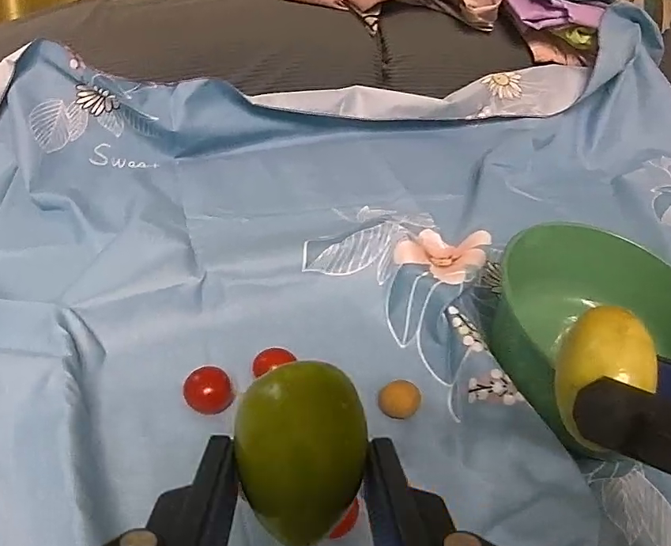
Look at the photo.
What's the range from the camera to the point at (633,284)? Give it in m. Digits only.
0.383
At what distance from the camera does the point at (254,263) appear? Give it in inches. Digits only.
15.2
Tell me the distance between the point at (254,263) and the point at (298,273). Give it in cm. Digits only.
3.6
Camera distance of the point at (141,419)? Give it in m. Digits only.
0.293
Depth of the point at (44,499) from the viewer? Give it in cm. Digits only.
22.7
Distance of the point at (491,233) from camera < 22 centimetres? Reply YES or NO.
NO
